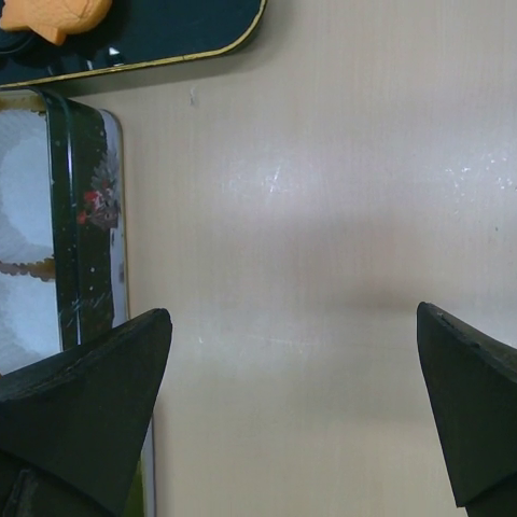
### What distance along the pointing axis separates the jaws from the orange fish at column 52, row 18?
~6.7 in

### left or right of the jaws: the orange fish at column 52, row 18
left

